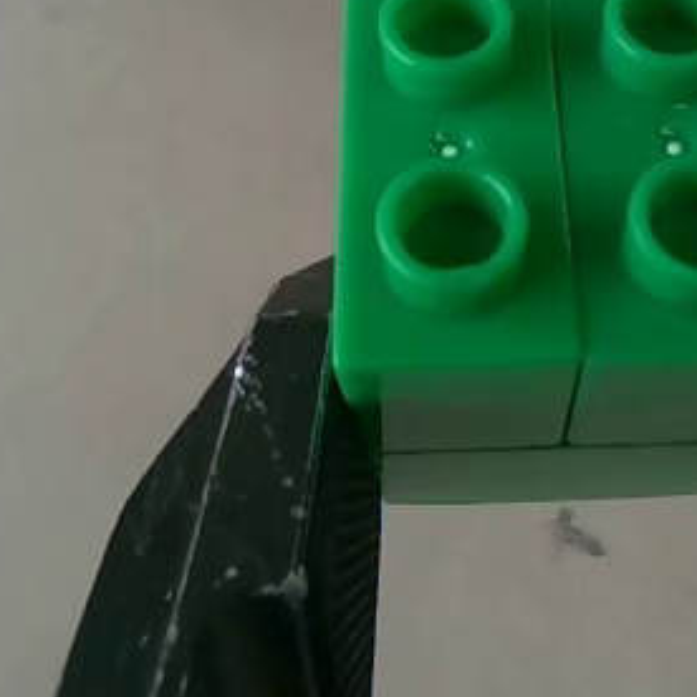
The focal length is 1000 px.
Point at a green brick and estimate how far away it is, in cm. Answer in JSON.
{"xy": [453, 301], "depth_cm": 6.8}
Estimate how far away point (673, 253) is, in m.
0.071
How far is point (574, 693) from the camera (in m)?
0.129
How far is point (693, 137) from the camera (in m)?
0.075
